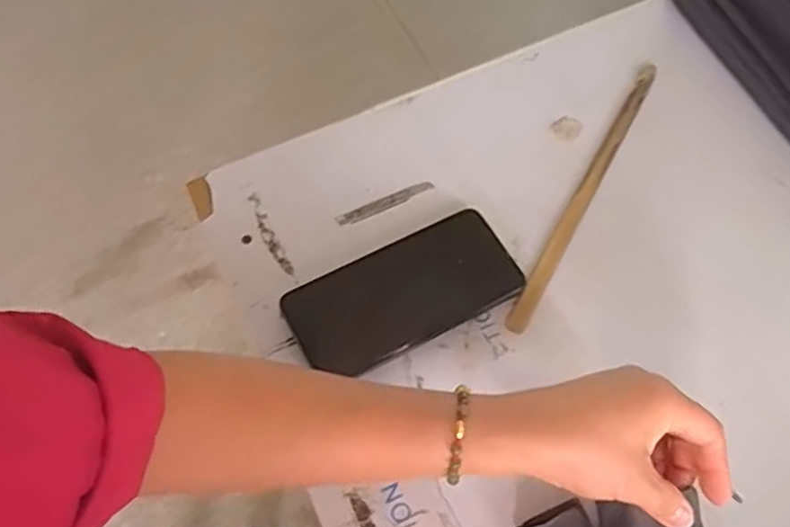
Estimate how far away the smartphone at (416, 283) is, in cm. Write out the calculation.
Opposite edges: (298, 347), (501, 244)
Actual size across the line of sight ≈ 16.3 cm
Size in the image = √((501 − 298)² + (347 − 244)²) = 228 px
Focal length ≈ 670 px
Distance from the camera = focal length × actual size ÷ size in the image = 670 × 16.3 ÷ 228 = 47.9 cm
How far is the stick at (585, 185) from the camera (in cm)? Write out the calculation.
Opposite edges: (651, 63), (512, 331)
Actual size across the line of sight ≈ 23.4 cm
Size in the image = √((651 − 512)² + (331 − 63)²) = 302 px
Distance from the camera = focal length × actual size ÷ size in the image = 670 × 23.4 ÷ 302 = 51.9 cm
